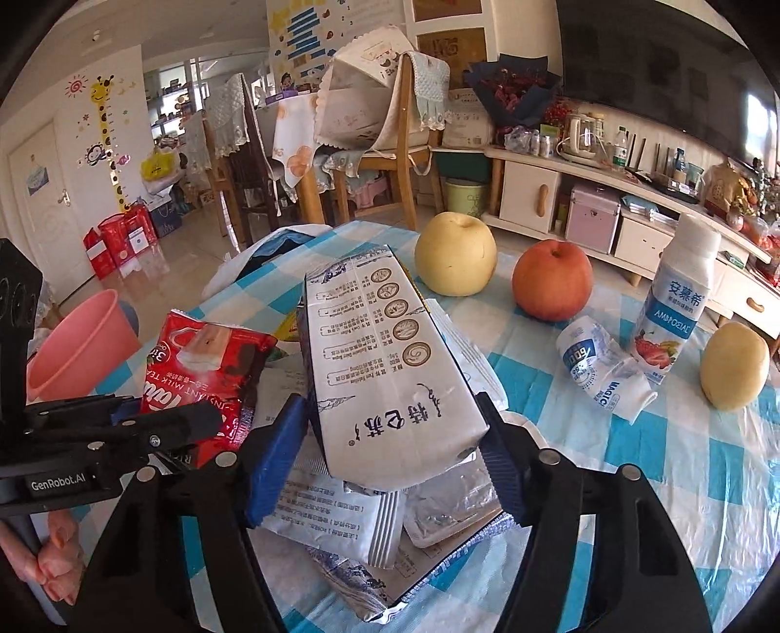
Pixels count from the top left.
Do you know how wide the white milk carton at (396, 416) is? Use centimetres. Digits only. 5.4
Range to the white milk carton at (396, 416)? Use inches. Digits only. 3.7
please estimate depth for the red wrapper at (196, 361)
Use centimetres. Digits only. 13.5
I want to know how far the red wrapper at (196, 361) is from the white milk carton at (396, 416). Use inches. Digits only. 4.5
